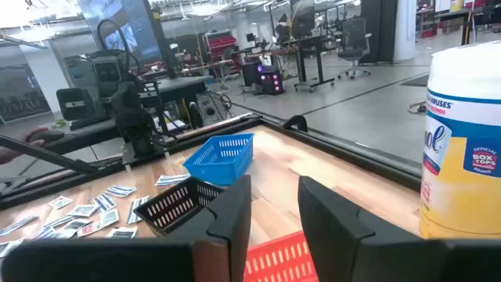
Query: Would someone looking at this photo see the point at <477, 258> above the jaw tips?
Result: No.
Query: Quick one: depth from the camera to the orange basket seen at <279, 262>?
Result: About 10.3 inches from the camera.
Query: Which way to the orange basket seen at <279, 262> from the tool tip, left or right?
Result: It's right for the orange basket seen at <279, 262>.
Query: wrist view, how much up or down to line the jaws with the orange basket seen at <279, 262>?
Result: Looks like 6.0 inches down.
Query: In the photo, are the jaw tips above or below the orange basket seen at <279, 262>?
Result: In the photo, the jaw tips are above the orange basket seen at <279, 262>.
